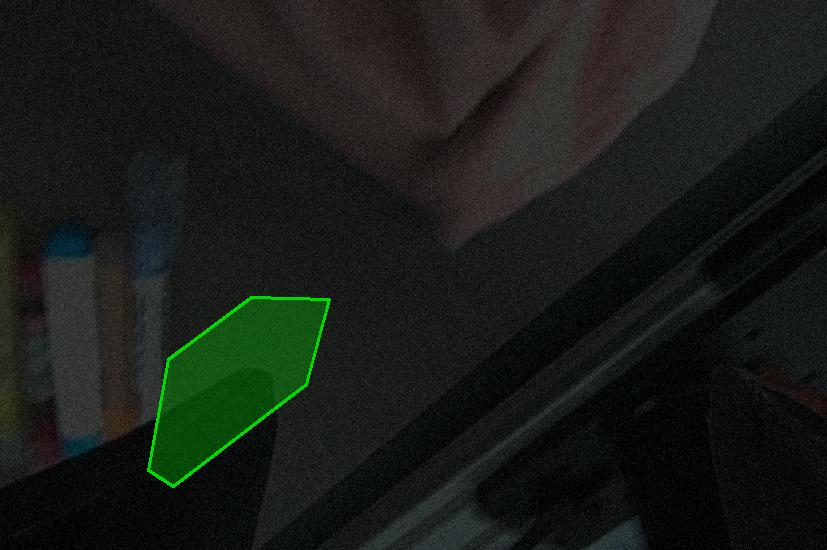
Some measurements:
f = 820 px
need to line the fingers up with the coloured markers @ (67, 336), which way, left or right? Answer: The coloured markers @ (67, 336)? left.
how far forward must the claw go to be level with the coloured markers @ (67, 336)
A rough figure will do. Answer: About 8 centimetres, forward only.
